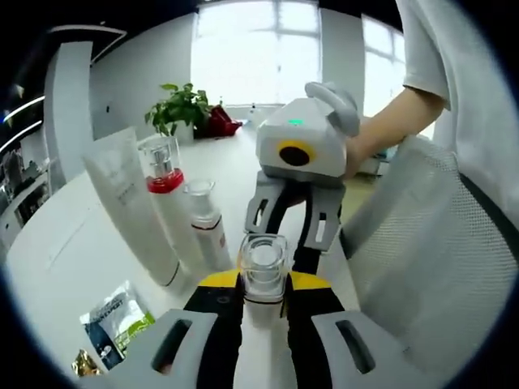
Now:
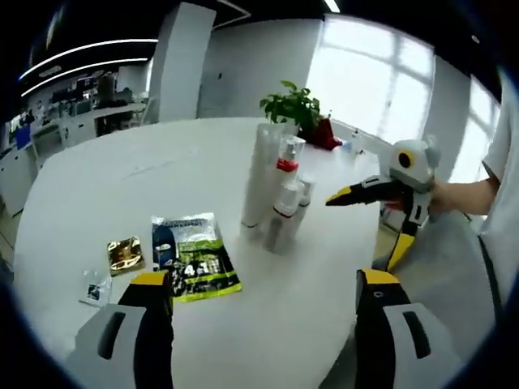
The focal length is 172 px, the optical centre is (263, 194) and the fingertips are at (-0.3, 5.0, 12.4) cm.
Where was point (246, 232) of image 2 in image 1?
[170, 289]
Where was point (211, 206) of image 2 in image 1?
[126, 268]
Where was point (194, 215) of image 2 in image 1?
[112, 293]
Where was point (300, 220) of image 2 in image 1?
[221, 234]
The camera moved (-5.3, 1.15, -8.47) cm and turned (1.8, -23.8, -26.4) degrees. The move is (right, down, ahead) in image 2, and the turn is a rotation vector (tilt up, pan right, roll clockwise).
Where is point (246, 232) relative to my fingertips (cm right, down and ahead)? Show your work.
Match in image 1: (170, 289)
Lens distortion: too large to triangulate
Depth by eye ~ 27.9 cm
Right of the camera ~ -2.7 cm
Down from the camera ~ 6.4 cm
From the fingertips = (right, down, depth) - fingertips = (-2.7, 6.4, 27.9) - (-0.3, 5.0, 12.4) = (-2.4, 1.4, 15.5) cm
Between the fingers? no
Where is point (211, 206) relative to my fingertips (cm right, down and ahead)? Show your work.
Match in image 1: (126, 268)
Lens distortion: too large to triangulate
Depth by eye ~ 33.9 cm
Right of the camera ~ -10.6 cm
Down from the camera ~ 2.4 cm
From the fingertips = (right, down, depth) - fingertips = (-10.6, 2.4, 33.9) - (-0.3, 5.0, 12.4) = (-10.3, -2.6, 21.5) cm
Between the fingers? no
